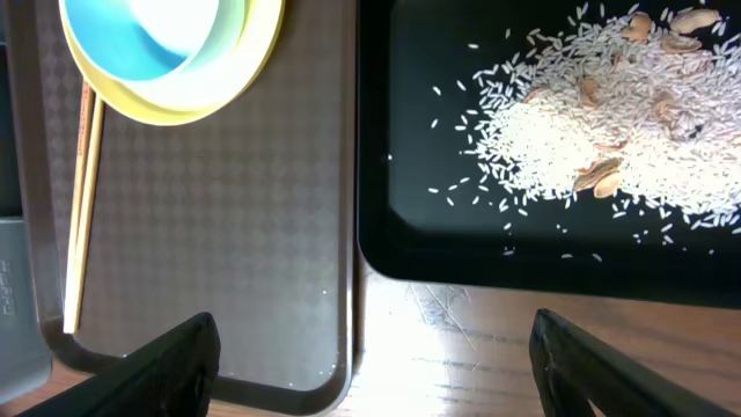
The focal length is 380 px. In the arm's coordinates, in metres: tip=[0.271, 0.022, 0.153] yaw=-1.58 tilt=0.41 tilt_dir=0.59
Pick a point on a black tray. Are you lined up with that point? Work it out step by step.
Black tray: at (431, 241)
Spot straight below the gripper: (427, 237)
Error right in the image ≈ 0.003 m
Error up in the image ≈ -0.003 m
Image right, in the arm's axes = (cos(yaw), sin(yaw)) = (cos(-1.58), sin(-1.58)) = (-0.009, -1.000)
Image up, in the arm's axes = (-sin(yaw), cos(yaw)) = (1.000, -0.009)
Move = error right * image right + error up * image up = 0.003 * (-0.009, -1.000) + (-0.003) * (1.000, -0.009) = (-0.003, -0.003) m
Goal = tip + move = (0.271, 0.022) + (-0.003, -0.003) = (0.268, 0.019) m
Distance to move = sqrt((-0.003)^2 + (-0.003)^2) = 0.004 m
Lined up (within 0.02 m)? 0.004 < 0.02, so yes
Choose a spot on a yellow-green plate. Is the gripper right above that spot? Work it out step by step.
Yellow-green plate: at (263, 30)
Spot straight below the gripper: (427, 237)
Error right in the image ≈ -0.111 m
Error up in the image ≈ 0.139 m
Image right, in the arm's axes = (cos(yaw), sin(yaw)) = (cos(-1.58), sin(-1.58)) = (-0.009, -1.000)
Image up, in the arm's axes = (-sin(yaw), cos(yaw)) = (1.000, -0.009)
Move = error right * image right + error up * image up = -0.111 * (-0.009, -1.000) + 0.139 * (1.000, -0.009) = (0.140, 0.110) m
Goal = tip + move = (0.271, 0.022) + (0.140, 0.110) = (0.411, 0.132) m
Distance to move = sqrt(0.140^2 + 0.110^2) = 0.178 m
Lined up (within 0.02 m)? 0.178 >= 0.02, so no
